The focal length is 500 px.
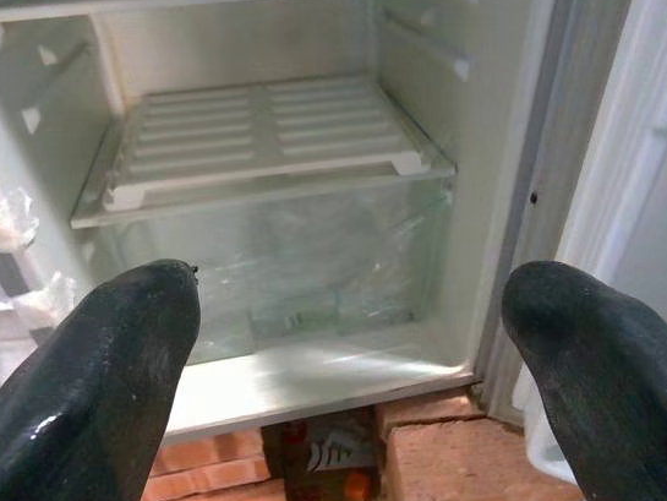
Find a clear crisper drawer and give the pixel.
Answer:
(286, 260)

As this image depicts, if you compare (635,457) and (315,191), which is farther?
(315,191)

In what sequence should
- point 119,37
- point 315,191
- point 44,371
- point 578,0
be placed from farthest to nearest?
point 119,37, point 315,191, point 578,0, point 44,371

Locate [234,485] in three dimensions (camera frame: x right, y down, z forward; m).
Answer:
(-0.133, 0.315, 0.669)

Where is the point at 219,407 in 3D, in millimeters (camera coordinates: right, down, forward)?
(-129, 177, 566)

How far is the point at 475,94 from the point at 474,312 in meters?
0.226

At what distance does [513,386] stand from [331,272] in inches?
8.92

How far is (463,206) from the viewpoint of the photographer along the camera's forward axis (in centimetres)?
52.2

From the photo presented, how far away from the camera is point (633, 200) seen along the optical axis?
292mm

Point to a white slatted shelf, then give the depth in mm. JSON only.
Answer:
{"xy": [262, 136], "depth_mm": 536}

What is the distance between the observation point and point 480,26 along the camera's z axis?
42.8 cm

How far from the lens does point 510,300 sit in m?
0.100

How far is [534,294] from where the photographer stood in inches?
3.59

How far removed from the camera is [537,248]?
0.414 m

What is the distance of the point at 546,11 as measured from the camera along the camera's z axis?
353 millimetres

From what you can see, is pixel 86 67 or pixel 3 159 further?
pixel 86 67

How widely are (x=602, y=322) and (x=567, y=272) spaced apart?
17mm

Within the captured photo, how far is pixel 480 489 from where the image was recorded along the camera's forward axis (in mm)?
551

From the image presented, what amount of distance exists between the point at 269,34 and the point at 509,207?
395 millimetres
